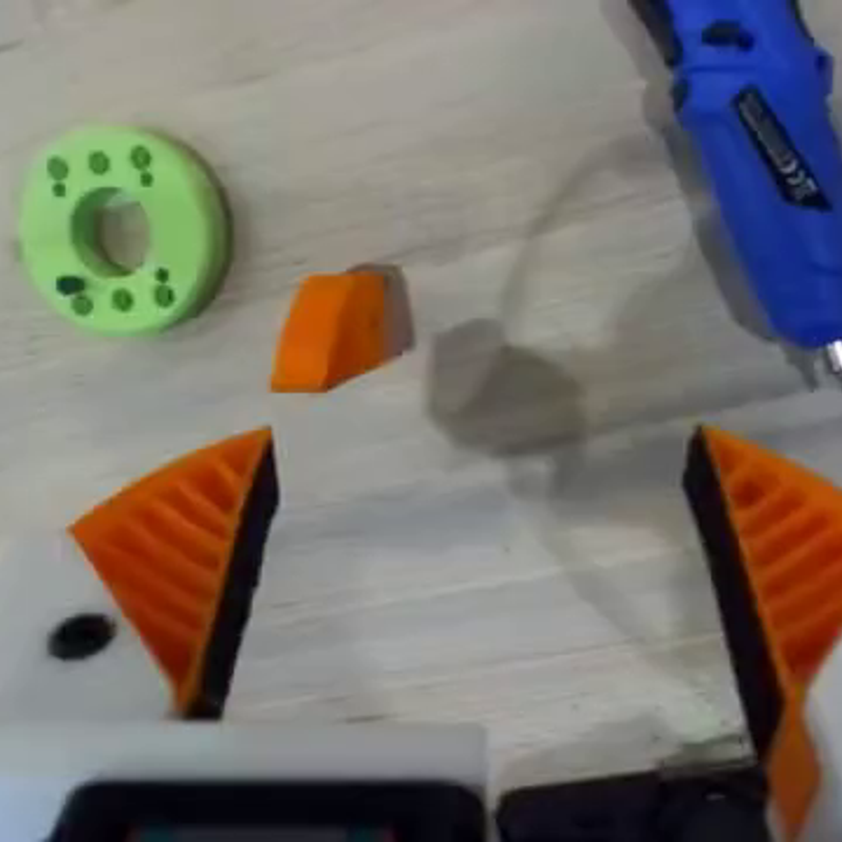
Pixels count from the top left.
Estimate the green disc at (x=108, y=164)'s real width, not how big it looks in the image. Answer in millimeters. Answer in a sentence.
Measured across, the green disc at (x=108, y=164) comes to 91 millimeters.
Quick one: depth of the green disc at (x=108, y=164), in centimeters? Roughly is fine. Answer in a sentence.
Measured from the camera, the green disc at (x=108, y=164) is 37 centimeters away.
